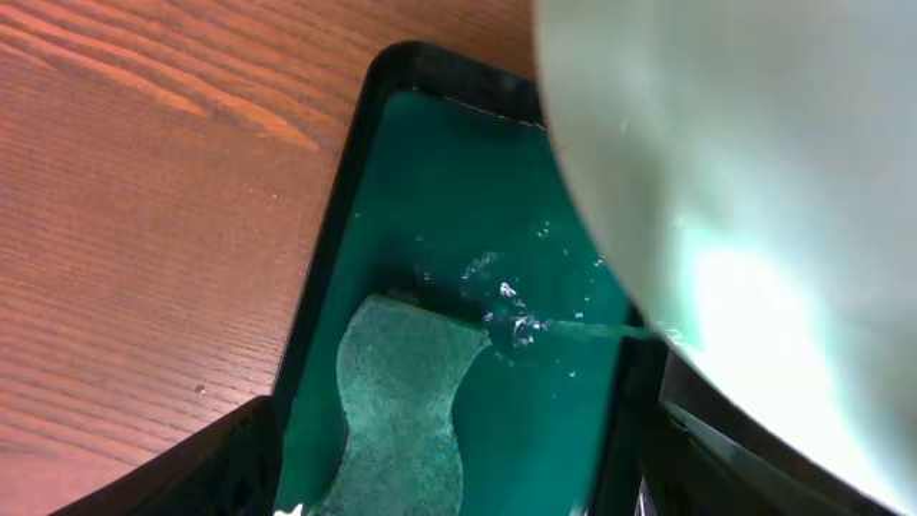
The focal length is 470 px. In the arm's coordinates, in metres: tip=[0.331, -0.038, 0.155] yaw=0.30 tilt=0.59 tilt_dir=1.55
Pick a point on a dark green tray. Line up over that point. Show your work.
Dark green tray: pixel (328, 273)
Where the gripper would land: (400, 353)
Error right in the picture ≈ -0.037 m
Error up in the picture ≈ 0.040 m
Picture right, in the arm's axes = (cos(yaw), sin(yaw)) = (cos(0.30), sin(0.30)) = (0.955, 0.296)
Picture up, in the arm's axes = (-sin(yaw), cos(yaw)) = (-0.296, 0.955)
Move = error right · picture right + error up · picture up = -0.037 · (0.955, 0.296) + 0.040 · (-0.296, 0.955) = (-0.047, 0.027) m
Goal = tip + move = (0.331, -0.038) + (-0.047, 0.027) = (0.284, -0.011) m
Length of the move = √((-0.047)² + 0.027²) = 0.054 m
Lined up before the move (within 0.02 m)? 0.054 ≥ 0.02, so no
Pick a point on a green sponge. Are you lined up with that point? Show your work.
Green sponge: pixel (409, 402)
Where the gripper would land: (400, 353)
Error right in the picture ≈ 0.005 m
Error up in the picture ≈ -0.025 m
Picture right, in the arm's axes = (cos(yaw), sin(yaw)) = (cos(0.30), sin(0.30)) = (0.955, 0.296)
Picture up, in the arm's axes = (-sin(yaw), cos(yaw)) = (-0.296, 0.955)
Move = error right · picture right + error up · picture up = 0.005 · (0.955, 0.296) + (-0.025) · (-0.296, 0.955) = (0.012, -0.022) m
Goal = tip + move = (0.331, -0.038) + (0.012, -0.022) = (0.343, -0.060) m
Length of the move = √(0.012² + (-0.022)²) = 0.025 m
Lined up (within 0.02 m)? 0.025 ≥ 0.02, so no
